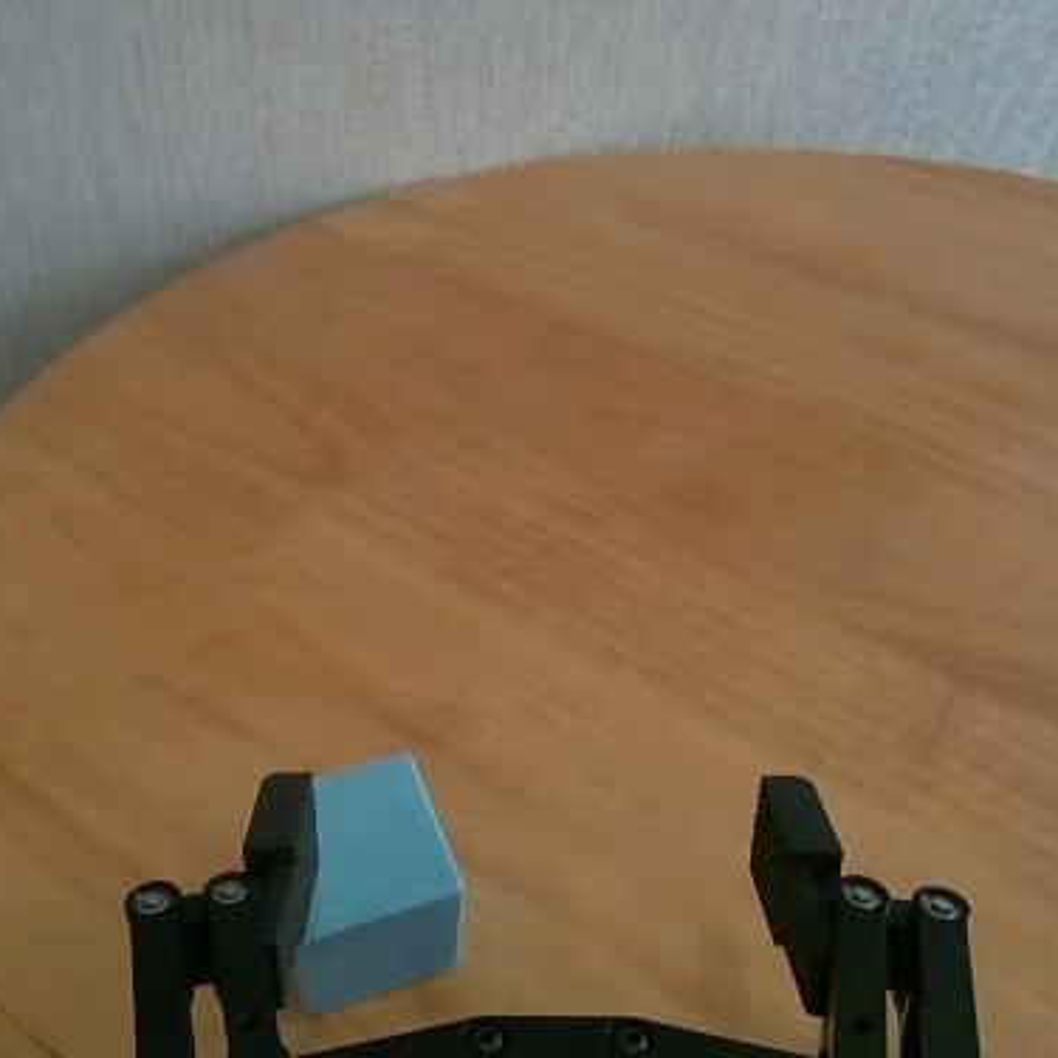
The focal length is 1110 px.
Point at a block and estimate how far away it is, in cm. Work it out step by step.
Location: (382, 932)
Edges: (373, 995), (401, 754)
Apparent span = √((401 - 373)² + (995 - 754)²) = 243 px
Physical span ≈ 4.4 cm
Distance from the camera = focal length · physical span / apparent span = 1110 · 4.4 / 243 = 20.1 cm
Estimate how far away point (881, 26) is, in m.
0.505
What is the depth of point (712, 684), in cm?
26.3
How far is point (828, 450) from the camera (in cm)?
33.1
